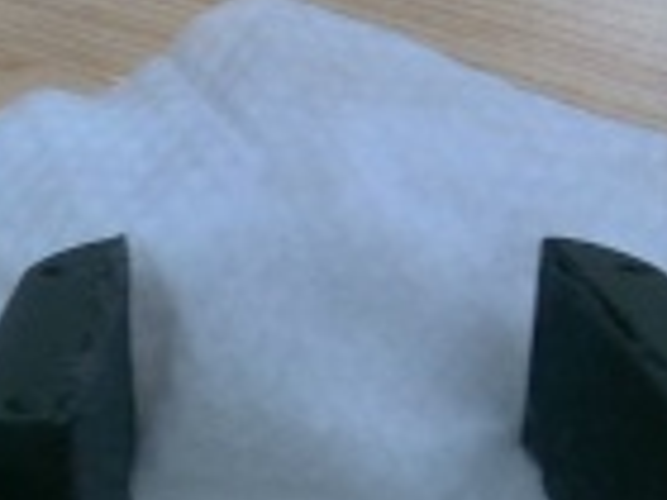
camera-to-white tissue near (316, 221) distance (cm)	12
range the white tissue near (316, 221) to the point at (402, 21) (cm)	4
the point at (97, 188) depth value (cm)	11
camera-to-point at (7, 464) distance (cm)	7
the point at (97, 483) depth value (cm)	8
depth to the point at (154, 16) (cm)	14
